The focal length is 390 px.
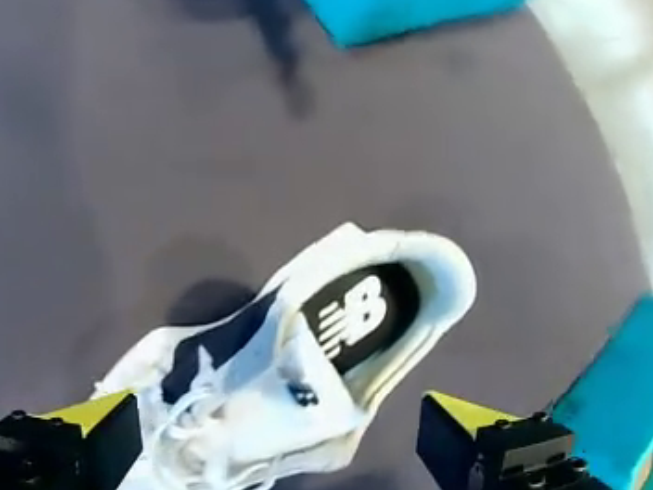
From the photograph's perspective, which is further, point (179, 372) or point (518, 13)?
point (518, 13)

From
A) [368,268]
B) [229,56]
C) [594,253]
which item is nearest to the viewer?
[368,268]

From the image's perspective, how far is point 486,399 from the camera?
0.317 meters

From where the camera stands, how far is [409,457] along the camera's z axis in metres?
0.289

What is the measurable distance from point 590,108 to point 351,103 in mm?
373

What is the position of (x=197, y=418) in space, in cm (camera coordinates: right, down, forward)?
(-6.0, 8.3, 16.5)

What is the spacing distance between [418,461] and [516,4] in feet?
1.711

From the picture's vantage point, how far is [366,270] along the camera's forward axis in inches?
9.96

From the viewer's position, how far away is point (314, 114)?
296mm

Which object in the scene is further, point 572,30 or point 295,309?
point 572,30

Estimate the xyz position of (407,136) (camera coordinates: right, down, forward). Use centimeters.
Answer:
(7.0, -9.2, 31.9)

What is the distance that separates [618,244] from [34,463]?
22.45 inches

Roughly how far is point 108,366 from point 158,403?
0.248 ft

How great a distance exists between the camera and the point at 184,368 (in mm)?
196

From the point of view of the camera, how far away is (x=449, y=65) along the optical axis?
34.7 centimetres

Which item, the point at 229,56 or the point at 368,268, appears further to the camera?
the point at 229,56

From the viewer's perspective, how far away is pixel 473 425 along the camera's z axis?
81 millimetres

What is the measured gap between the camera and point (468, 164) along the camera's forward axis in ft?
1.103

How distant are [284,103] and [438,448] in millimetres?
265

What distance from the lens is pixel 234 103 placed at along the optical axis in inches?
10.96

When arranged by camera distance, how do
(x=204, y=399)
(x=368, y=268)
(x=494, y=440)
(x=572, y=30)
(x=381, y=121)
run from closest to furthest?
(x=494, y=440)
(x=204, y=399)
(x=368, y=268)
(x=381, y=121)
(x=572, y=30)

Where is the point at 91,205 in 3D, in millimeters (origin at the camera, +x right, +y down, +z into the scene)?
(-164, -29, 239)

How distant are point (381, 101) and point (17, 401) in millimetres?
379
